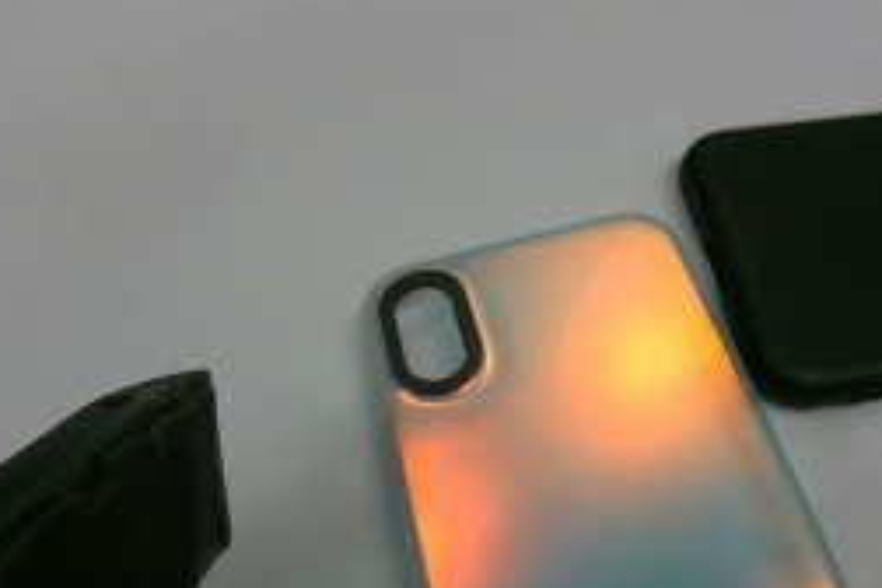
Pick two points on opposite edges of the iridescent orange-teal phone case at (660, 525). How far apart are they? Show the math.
Actual size ~ 7.5 cm
Edges: (423, 568), (802, 500)
Apparent size = sqrt((802 - 423)**2 + (568 - 500)**2) = 385 px
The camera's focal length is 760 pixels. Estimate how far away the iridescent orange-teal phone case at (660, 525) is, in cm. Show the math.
Depth = focal length * actual size / apparent size = 760 * 7.5 / 385 = 14.8 cm
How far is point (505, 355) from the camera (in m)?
0.162
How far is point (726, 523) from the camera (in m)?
0.146
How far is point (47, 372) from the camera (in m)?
0.172
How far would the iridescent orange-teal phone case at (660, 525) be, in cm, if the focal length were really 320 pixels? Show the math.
Depth = focal length * actual size / apparent size = 320 * 7.5 / 385 = 6.2 cm
